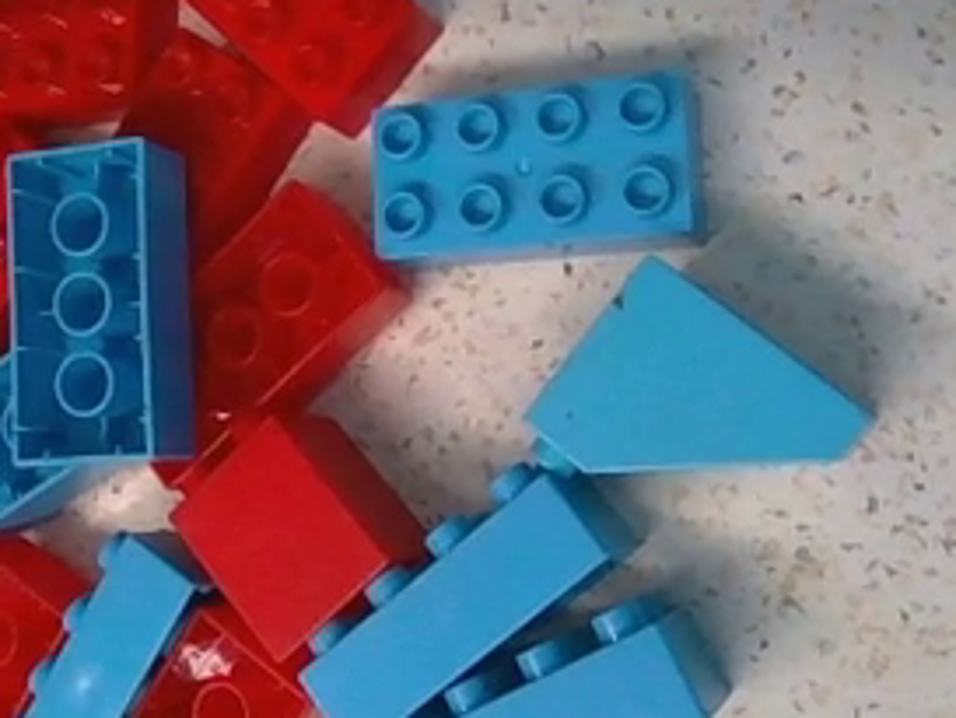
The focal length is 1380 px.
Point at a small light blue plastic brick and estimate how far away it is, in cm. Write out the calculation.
Position in the image: (579, 162)
Opposite edges: (375, 188), (698, 152)
Apparent size = sqrt((698 - 375)^2 + (188 - 152)^2) = 325 px
Real size ≈ 6.4 cm
Depth = focal length * real size / apparent size = 1380 * 6.4 / 325 = 27.2 cm
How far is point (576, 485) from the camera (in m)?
0.260
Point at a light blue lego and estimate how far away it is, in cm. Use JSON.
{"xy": [628, 684], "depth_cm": 24.0}
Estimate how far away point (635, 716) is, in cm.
24.0
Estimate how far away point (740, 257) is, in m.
0.270
